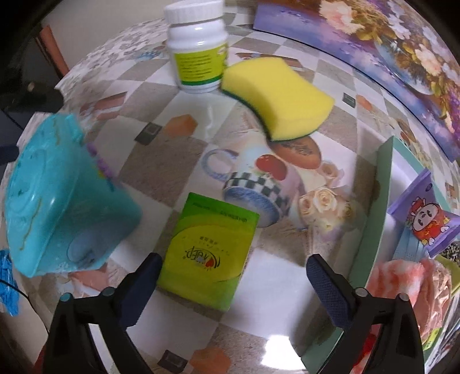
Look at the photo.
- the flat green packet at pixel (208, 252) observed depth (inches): 3.8
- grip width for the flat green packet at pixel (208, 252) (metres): 0.047
